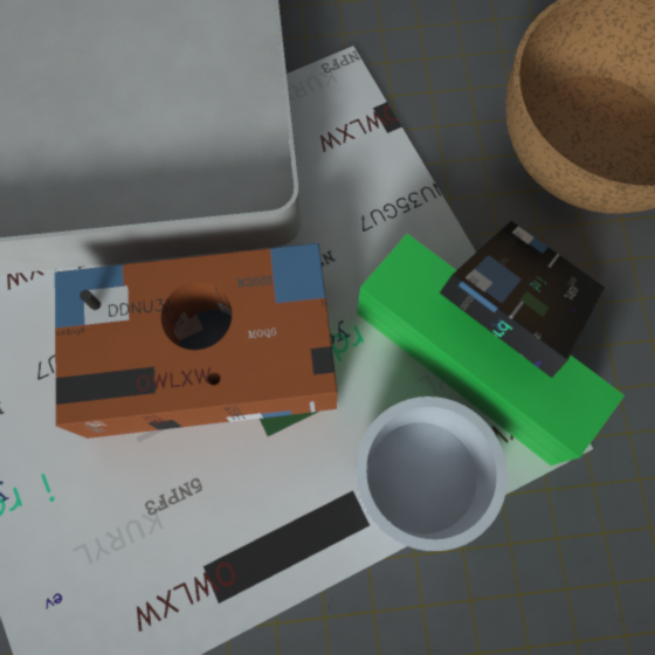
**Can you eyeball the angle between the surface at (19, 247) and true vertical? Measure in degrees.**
around 0°

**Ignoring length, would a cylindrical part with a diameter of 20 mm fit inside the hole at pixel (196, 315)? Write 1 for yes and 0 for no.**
1

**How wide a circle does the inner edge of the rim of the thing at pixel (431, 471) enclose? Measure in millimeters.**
around 50 mm

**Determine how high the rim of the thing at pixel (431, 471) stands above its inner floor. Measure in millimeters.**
around 28 mm

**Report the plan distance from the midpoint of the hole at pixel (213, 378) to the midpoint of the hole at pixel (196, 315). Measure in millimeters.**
around 27 mm

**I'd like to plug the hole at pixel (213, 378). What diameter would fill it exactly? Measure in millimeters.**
around 5 mm

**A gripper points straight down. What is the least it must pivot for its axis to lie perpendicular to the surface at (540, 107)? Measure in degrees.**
around 0°

